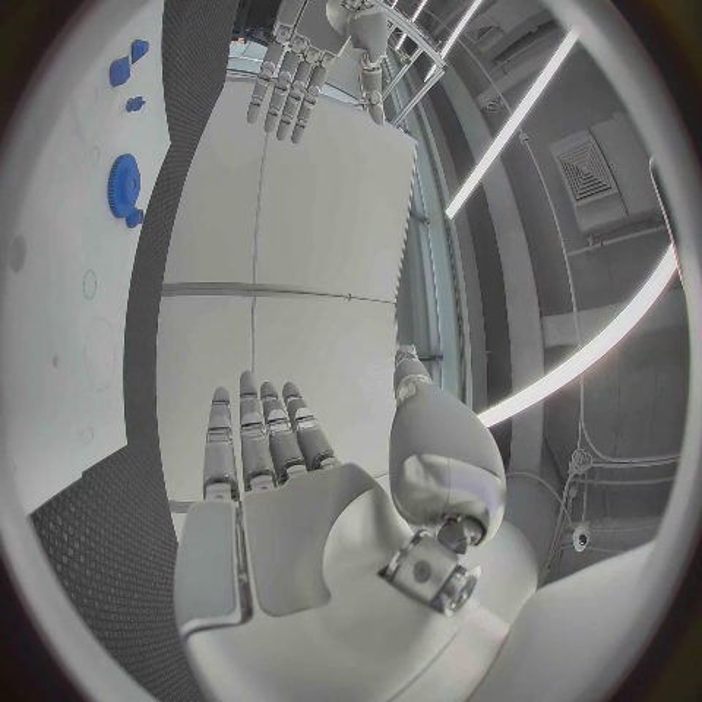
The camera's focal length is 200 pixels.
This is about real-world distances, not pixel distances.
1. I'm wondering how far the spot at (458, 247) is from the spot at (380, 268). Round it.
roughly 115 centimetres
2. Say the depth of the spot at (457, 307). Round it.
I'd estimate 181 centimetres.
3. the depth at the spot at (380, 268)? Round it.
Around 120 centimetres.
4. The spot at (325, 309) vs the spot at (458, 247): is the first one farther from the camera? Yes or no?
no
5. please estimate depth for the spot at (215, 249)
Round it.
About 77 centimetres.
6. I wonder if the spot at (435, 310) is further away from the camera than the spot at (208, 233). Yes or no?
yes
7. The spot at (325, 309) from the spot at (435, 310), distance? Round it.
That's roughly 148 centimetres.
